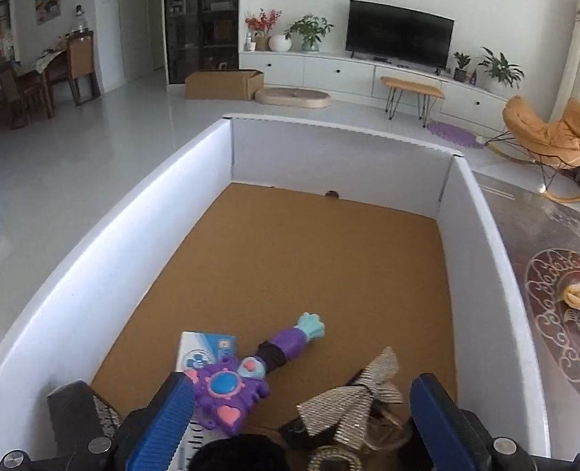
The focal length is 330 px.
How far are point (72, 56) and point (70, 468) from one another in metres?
4.269

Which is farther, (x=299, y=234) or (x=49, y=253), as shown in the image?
(x=49, y=253)

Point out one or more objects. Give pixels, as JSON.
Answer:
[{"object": "purple toy wand", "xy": [248, 374]}]

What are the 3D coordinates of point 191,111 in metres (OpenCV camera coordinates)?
(-0.784, -1.026, 2.487)

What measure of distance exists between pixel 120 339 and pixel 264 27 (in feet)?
10.349

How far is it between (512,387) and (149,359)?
0.245 m

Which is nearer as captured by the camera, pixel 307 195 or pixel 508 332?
pixel 508 332

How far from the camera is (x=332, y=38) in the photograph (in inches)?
102.17

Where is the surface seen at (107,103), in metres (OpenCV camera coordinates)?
(-1.997, -1.546, 3.096)

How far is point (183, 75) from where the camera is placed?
301.8cm

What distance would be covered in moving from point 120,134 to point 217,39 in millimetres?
1344

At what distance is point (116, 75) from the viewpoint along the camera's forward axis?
3532mm

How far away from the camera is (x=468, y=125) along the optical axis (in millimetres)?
2442

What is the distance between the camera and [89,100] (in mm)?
3362

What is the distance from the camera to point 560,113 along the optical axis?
1.952 m

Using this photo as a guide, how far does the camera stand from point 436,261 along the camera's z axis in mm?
330

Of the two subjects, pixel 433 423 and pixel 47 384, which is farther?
pixel 47 384

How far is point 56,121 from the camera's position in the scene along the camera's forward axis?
283.1cm
